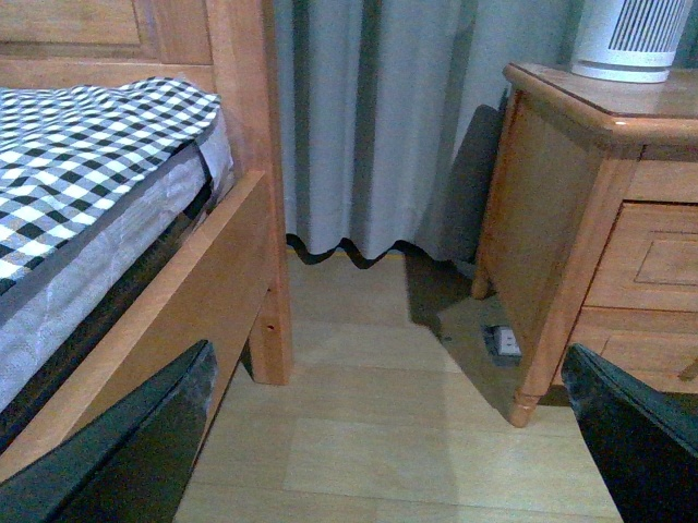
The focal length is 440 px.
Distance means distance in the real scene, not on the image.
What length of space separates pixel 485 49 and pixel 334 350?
62.7cm

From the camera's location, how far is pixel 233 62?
46.6 cm

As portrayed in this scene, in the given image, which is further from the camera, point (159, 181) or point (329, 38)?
point (329, 38)

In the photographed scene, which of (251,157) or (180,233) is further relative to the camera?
(251,157)

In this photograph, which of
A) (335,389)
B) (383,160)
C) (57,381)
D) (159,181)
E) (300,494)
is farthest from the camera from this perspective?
(383,160)

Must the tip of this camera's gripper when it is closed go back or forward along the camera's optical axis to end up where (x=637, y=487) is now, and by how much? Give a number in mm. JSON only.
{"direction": "back", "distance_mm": 23}

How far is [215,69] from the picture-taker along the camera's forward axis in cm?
47.1

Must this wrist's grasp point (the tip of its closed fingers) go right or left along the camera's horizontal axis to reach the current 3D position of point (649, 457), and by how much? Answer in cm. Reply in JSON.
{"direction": "right", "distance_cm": 4.4}

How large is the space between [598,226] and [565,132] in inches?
5.30

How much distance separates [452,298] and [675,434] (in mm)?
939

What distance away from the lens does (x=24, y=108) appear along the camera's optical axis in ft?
1.333

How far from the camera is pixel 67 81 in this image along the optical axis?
0.506 metres

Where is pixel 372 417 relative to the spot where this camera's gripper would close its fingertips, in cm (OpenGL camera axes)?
(3.0, -22.1, -60.1)

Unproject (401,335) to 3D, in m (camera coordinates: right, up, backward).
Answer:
(0.107, -0.135, -0.877)

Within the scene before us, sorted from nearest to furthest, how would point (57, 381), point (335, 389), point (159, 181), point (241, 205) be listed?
point (57, 381) < point (159, 181) < point (241, 205) < point (335, 389)

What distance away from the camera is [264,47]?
0.460 metres

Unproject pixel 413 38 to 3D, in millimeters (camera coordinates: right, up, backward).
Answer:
(123, 432, -815)

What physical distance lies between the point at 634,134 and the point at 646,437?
440 mm

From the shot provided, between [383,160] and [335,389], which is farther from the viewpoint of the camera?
[383,160]

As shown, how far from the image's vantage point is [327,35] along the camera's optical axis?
0.795 meters

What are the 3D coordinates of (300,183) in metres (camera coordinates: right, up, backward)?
(-0.111, 0.193, -1.001)

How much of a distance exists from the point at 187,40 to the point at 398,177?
58.9cm

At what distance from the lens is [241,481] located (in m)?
0.608

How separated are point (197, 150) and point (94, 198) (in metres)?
0.154

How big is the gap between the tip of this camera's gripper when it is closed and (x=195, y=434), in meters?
0.045

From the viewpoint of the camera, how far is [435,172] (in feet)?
3.184

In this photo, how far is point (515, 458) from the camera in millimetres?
643
